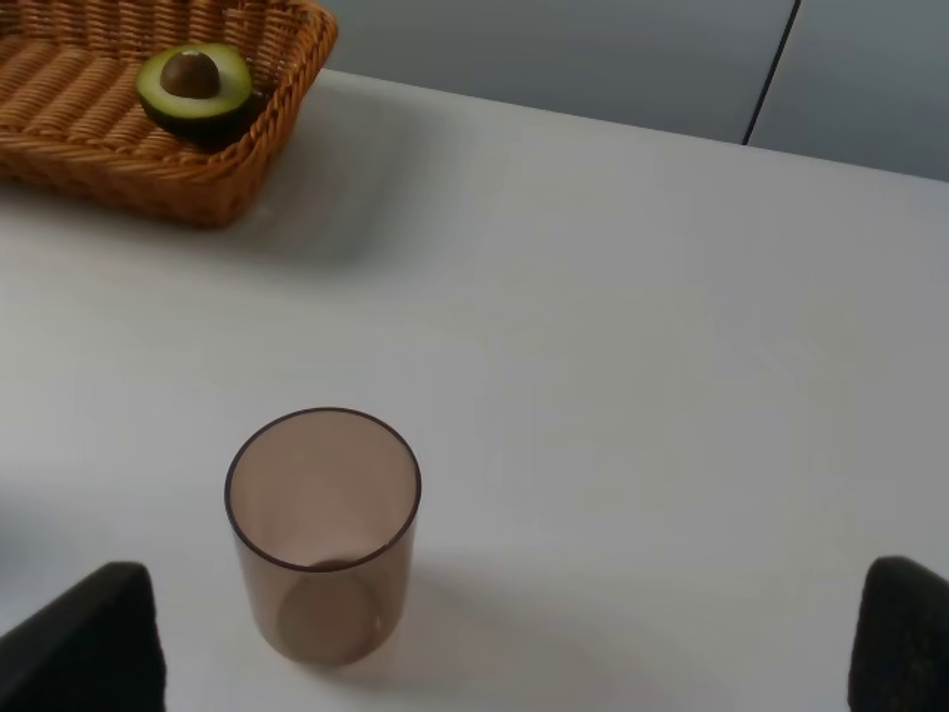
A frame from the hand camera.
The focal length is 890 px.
<question>Which side of centre, left or right, is the only one the avocado is present in?
A) left B) right</question>
<answer>A) left</answer>
<question>Were the photo reflected across its horizontal midline, where would the avocado end up, left or right?
A) left B) right</question>
<answer>A) left</answer>
